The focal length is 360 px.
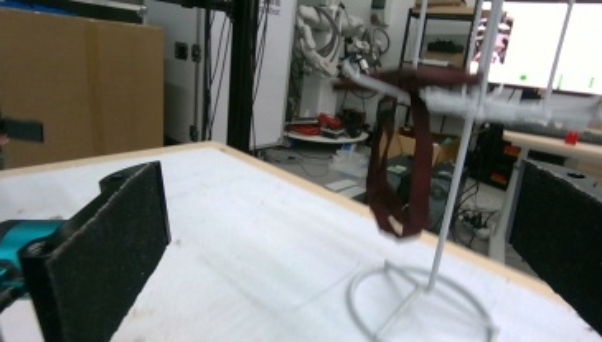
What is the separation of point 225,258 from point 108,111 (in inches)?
70.80

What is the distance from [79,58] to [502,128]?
104.83 inches

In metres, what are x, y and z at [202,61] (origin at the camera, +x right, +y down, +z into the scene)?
(-0.622, -0.684, 2.224)

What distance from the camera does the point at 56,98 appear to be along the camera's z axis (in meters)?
1.70

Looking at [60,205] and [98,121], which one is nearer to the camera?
[60,205]

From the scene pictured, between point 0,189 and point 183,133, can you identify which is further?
point 183,133

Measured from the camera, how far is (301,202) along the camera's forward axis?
555mm

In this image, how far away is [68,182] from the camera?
0.54 metres

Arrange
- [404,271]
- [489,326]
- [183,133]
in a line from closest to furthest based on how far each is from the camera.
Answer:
1. [489,326]
2. [404,271]
3. [183,133]

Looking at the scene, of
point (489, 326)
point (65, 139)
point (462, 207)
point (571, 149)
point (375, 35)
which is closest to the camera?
point (489, 326)

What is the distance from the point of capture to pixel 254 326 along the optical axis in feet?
1.02

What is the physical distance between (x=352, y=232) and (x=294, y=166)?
2.28 meters

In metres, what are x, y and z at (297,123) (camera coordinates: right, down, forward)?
(-0.031, -0.433, 3.233)

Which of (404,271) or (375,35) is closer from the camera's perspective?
(404,271)

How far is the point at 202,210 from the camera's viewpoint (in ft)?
1.64

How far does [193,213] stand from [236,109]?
1128 mm

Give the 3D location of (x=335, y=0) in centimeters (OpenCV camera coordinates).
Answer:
(35.7, -176.0, 365.2)

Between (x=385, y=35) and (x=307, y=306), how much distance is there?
3.55 metres

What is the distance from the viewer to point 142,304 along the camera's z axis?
12.57 inches

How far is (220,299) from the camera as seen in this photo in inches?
13.23

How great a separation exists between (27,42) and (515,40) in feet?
6.96

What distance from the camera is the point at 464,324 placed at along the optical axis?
0.34m

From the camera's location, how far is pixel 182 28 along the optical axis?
7.407 feet
